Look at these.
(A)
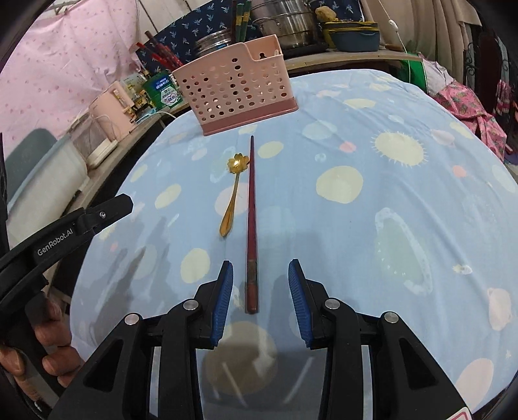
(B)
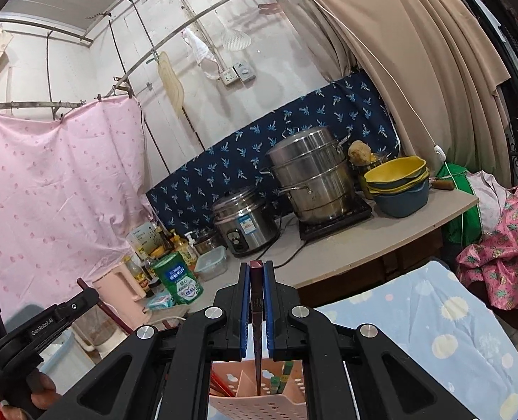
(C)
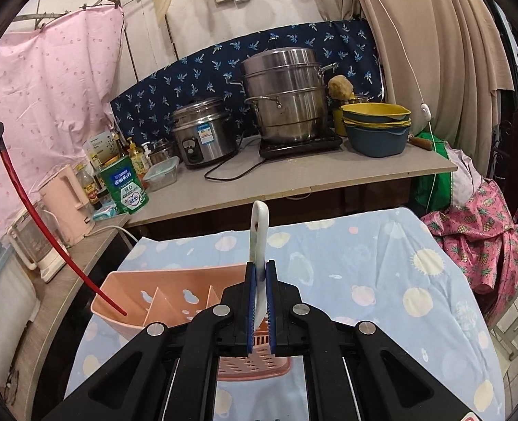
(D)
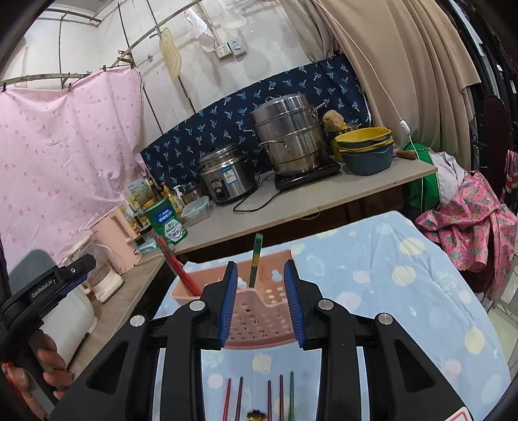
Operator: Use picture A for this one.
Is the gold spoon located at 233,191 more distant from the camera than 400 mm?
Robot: no
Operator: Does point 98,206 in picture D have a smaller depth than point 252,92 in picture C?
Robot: no
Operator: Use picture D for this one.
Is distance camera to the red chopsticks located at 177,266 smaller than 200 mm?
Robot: no
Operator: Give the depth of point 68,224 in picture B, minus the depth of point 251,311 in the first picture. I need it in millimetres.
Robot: 563 mm
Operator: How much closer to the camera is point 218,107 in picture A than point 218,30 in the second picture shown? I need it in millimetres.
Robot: 691 mm
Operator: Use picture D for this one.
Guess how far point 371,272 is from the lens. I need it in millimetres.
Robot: 336 mm
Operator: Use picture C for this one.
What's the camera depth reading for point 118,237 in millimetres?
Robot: 590 mm
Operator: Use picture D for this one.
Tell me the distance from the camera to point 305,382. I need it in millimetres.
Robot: 206 mm
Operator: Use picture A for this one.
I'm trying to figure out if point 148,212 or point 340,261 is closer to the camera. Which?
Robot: point 340,261
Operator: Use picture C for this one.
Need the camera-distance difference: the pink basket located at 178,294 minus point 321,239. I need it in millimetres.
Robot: -181 mm
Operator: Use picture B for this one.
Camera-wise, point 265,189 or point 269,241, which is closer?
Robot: point 269,241
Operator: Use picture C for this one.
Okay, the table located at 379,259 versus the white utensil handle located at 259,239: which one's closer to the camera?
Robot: the white utensil handle
